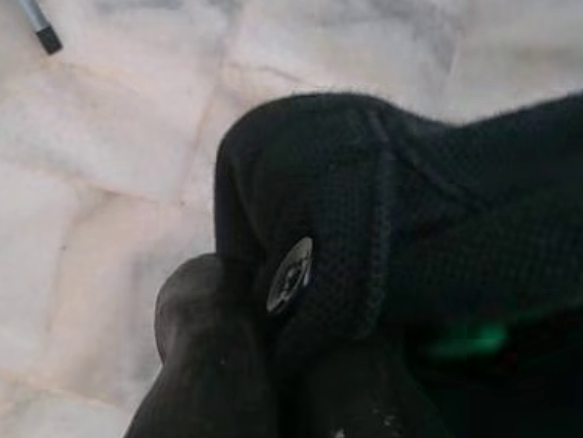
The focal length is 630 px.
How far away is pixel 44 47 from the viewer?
77.0cm

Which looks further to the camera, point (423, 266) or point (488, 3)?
point (488, 3)

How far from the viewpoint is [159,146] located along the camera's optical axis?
739 mm

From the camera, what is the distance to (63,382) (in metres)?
0.65

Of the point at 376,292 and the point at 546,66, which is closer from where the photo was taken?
the point at 376,292

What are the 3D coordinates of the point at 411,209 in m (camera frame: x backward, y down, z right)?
(-0.070, -0.001, 0.013)

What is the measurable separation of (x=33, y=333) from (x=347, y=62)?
485mm

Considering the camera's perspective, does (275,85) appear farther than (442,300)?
Yes

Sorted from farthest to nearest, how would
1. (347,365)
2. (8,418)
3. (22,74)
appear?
1. (22,74)
2. (8,418)
3. (347,365)

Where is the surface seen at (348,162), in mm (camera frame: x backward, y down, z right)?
(-70, -6, 6)

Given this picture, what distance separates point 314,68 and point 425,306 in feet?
2.40

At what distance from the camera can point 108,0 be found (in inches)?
31.21

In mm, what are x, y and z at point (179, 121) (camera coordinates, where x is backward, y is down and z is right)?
(-749, -114, -136)

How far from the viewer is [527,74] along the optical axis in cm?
78.1

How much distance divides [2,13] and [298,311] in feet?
2.81

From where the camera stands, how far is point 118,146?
737 millimetres

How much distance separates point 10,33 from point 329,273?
83.5 cm

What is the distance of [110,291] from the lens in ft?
2.25

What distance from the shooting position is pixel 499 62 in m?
0.78

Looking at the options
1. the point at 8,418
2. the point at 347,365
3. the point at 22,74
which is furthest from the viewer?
the point at 22,74

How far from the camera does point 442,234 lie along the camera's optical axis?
0.225 feet

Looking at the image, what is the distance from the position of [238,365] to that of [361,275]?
1.5 cm

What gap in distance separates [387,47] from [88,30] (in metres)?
0.37
